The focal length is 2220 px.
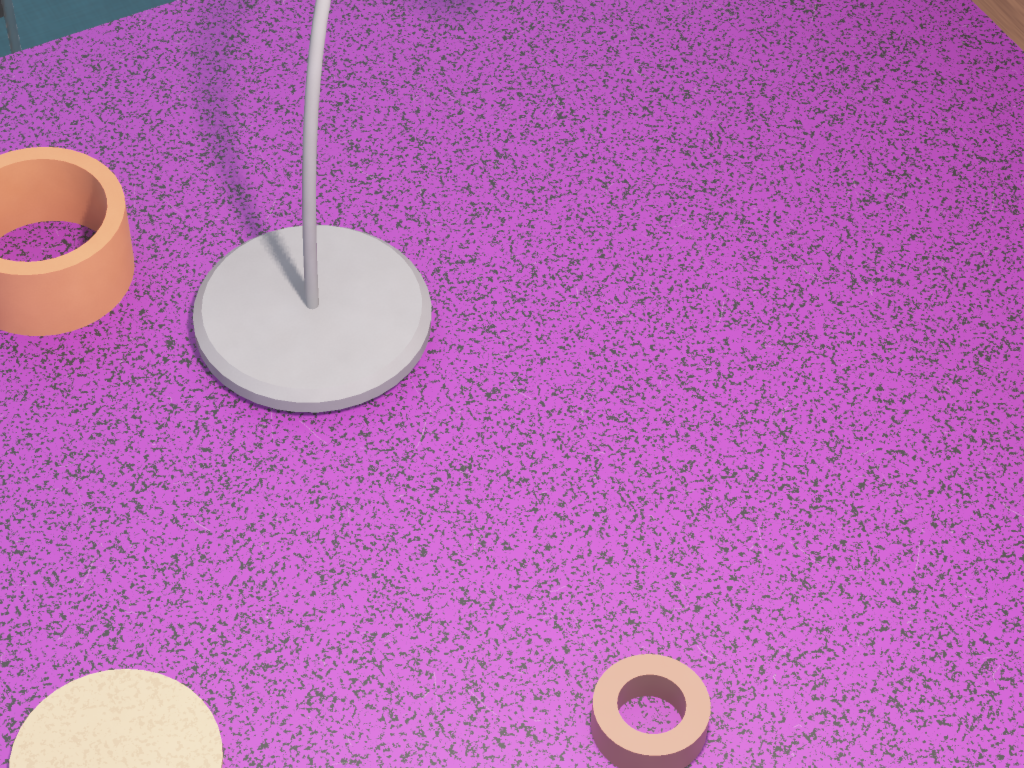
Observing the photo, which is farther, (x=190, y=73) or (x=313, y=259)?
(x=190, y=73)

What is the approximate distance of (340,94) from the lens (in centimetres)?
131.0

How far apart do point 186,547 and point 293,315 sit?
14.7 cm

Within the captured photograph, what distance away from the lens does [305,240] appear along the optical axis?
1.14 meters

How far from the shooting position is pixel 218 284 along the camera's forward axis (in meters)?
1.19

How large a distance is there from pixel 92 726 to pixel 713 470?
1.105ft

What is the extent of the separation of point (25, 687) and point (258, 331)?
23.0 cm

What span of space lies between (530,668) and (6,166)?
0.40 meters

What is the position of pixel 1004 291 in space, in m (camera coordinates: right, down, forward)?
(0.271, -0.051, 1.223)

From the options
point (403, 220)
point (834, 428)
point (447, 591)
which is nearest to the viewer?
point (447, 591)

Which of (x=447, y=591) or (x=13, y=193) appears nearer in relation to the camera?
(x=447, y=591)

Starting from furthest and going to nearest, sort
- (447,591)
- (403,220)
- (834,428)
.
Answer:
(403,220)
(834,428)
(447,591)

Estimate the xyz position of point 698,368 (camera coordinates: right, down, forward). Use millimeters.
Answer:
(99, -8, 1181)

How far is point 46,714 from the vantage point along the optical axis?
3.383 ft

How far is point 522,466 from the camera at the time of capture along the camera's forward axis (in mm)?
1136

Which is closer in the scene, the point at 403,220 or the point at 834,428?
the point at 834,428

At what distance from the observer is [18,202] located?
1.22 metres

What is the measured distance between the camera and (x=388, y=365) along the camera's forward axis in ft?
3.79

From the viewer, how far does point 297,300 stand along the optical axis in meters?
1.18

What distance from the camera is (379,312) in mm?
1177

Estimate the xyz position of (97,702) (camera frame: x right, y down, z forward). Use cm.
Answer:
(-19.3, 14.8, 103.6)

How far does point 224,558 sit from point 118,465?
0.267 ft

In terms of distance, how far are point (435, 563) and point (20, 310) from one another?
265 millimetres
